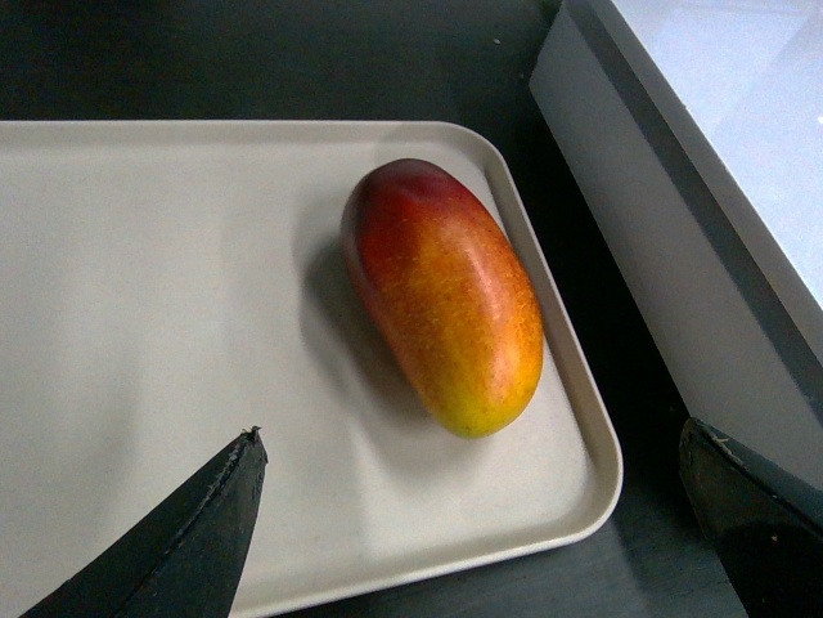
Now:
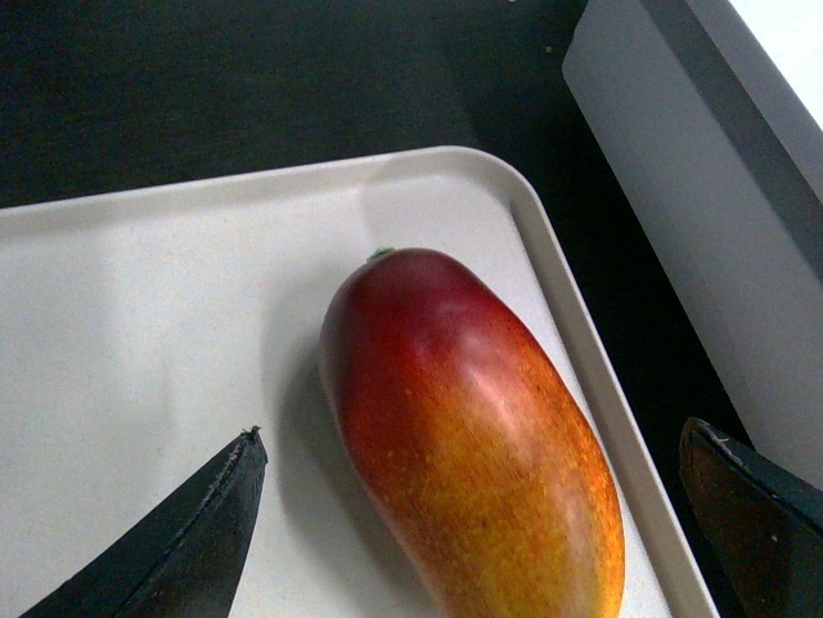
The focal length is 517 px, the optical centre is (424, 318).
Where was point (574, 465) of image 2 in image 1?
[509, 275]
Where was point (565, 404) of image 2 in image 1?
[507, 247]
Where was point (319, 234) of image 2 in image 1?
[341, 172]
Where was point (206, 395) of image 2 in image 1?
[251, 260]
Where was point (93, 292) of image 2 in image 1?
[174, 185]
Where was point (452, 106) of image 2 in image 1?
[445, 105]
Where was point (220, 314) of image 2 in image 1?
[265, 212]
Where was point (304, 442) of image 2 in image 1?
[319, 298]
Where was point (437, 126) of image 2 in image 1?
[434, 116]
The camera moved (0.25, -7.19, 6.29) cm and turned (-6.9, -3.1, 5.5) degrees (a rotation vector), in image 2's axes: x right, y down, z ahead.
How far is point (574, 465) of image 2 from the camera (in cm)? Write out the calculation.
In image 1: (509, 275)
Lens distortion: small
Corrected for the turn = (509, 275) rotated by (6.9, 3.1, -5.5) degrees = (532, 201)
Disparity in y = 201 - 465 = -264 px
Pixels from centre = 201 - 318 = -117 px
Depth = (focal length * move down - pixels from centre * move ahead) / disparity = (517 * (-7.19) - (-117) * 6.29) / (-264) = (-3717.23 - (-735.93)) / (-264) = -2981.3 / (-264) = 11.3 cm
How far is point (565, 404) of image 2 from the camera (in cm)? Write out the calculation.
In image 1: (507, 247)
Lens distortion: small
Corrected for the turn = (507, 247) rotated by (6.9, 3.1, -5.5) degrees = (528, 172)
Disparity in y = 172 - 404 = -232 px
Pixels from centre = 172 - 318 = -146 px
Depth = (focal length * move down - pixels from centre * move ahead) / disparity = (517 * (-7.19) - (-146) * 6.29) / (-232) = (-3717.23 - (-918.34)) / (-232) = -2798.89 / (-232) = 12.1 cm
